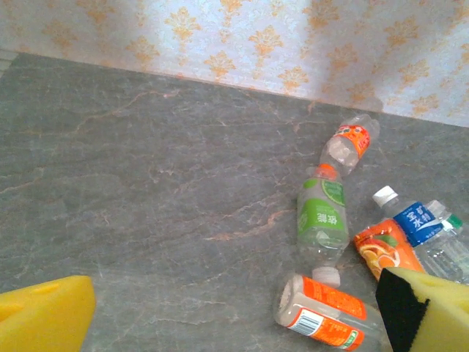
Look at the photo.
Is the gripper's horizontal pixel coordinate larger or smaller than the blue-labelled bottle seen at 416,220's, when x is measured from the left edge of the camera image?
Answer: smaller
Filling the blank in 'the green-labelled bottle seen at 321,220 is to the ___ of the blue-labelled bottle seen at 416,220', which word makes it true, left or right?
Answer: left
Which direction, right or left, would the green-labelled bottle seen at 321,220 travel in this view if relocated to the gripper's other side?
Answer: left
